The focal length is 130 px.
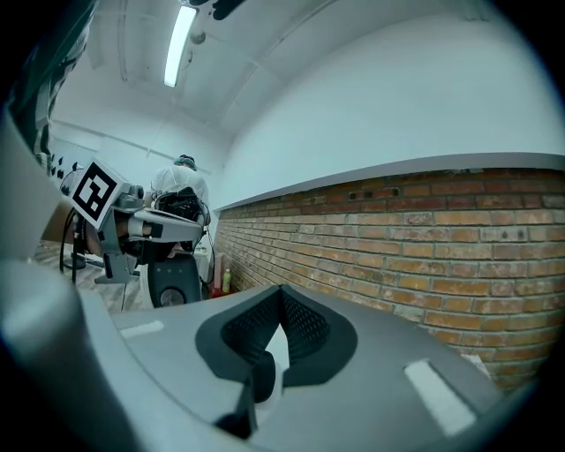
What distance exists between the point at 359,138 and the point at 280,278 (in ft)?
2.910

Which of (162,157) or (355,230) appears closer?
(355,230)

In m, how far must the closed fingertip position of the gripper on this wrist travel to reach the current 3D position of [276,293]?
0.011

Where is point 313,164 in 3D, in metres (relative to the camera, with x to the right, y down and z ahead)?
(0.167, -0.293, 0.649)

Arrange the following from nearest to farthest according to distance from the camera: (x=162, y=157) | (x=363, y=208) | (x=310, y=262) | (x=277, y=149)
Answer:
(x=363, y=208) → (x=310, y=262) → (x=277, y=149) → (x=162, y=157)

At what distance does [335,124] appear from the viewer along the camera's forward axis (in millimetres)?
592

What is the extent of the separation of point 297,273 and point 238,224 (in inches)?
41.31

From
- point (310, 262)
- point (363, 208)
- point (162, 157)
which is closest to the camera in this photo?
point (363, 208)

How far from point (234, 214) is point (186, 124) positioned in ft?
7.268

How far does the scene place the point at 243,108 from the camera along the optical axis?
6.058 ft

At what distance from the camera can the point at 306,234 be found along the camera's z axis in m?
0.764

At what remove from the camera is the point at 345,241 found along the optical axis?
582 millimetres

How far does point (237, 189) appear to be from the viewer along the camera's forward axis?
4.821 feet

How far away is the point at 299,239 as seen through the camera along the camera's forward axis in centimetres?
79.6

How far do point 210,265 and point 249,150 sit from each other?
1968mm

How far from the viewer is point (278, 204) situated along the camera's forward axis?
3.437 feet

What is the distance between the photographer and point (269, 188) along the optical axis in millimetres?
923

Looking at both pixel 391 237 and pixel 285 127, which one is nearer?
pixel 391 237

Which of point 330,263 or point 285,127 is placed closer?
point 330,263

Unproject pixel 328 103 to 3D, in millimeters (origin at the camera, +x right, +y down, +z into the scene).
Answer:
(300, -745, 657)

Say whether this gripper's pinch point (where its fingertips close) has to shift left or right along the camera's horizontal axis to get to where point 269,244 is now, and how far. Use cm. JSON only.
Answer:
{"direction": "left", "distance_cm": 8.4}

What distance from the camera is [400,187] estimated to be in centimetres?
43.9

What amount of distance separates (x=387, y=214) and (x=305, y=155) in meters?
0.525

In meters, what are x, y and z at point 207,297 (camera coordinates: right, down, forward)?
(-1.133, 1.155, 1.716)

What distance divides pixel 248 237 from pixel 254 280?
43.1cm

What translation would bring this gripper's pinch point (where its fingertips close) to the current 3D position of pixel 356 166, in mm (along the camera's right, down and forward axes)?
(305, -272, 364)

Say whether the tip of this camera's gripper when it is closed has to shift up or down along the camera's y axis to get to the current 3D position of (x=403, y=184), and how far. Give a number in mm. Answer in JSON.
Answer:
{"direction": "up", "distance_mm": 208}
